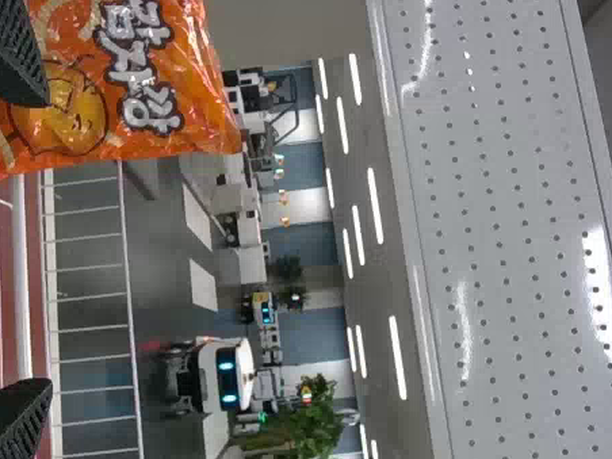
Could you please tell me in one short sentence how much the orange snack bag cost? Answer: I can't tell the price of the bag from this photo.
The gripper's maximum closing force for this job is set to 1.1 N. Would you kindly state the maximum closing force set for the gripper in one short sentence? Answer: The maximum closing force is set to 1.1 N.
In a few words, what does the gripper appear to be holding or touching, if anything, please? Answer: Nothing clearly; a snack bag is nearby.
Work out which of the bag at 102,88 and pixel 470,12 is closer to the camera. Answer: That's the bag at 102,88.
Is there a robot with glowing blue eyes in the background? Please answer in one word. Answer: Yes
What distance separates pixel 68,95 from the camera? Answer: That's 40.5cm.
